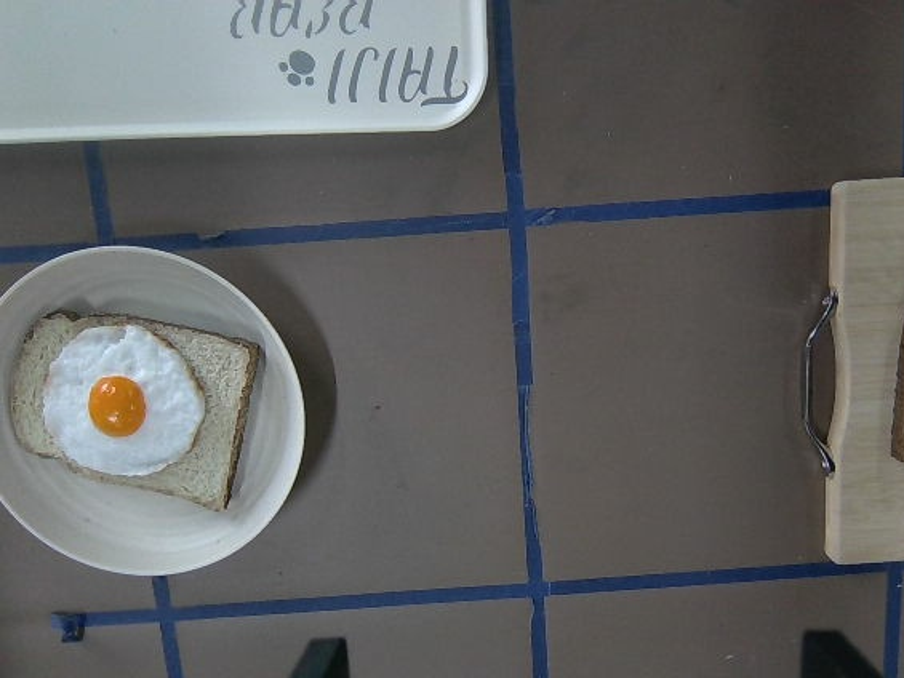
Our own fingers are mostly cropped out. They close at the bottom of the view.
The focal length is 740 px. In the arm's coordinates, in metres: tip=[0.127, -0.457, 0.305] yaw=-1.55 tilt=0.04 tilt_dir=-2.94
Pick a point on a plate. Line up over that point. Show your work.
Plate: at (116, 528)
Spot straight below the gripper: (532, 414)
Error right in the picture ~ -0.263 m
Error up in the picture ~ -0.068 m
Picture right, in the arm's axes = (cos(yaw), sin(yaw)) = (cos(-1.55), sin(-1.55)) = (0.021, -1.000)
Picture up, in the arm's axes = (-sin(yaw), cos(yaw)) = (1.000, 0.021)
Move = error right * picture right + error up * picture up = -0.263 * (0.021, -1.000) + (-0.068) * (1.000, 0.021) = (-0.074, 0.262) m
Target = tip + move = (0.127, -0.457) + (-0.074, 0.262) = (0.053, -0.195) m
Length of the move = sqrt((-0.074)**2 + 0.262**2) = 0.272 m
Lined up to begin with (within 0.02 m)? 0.272 >= 0.02, so no
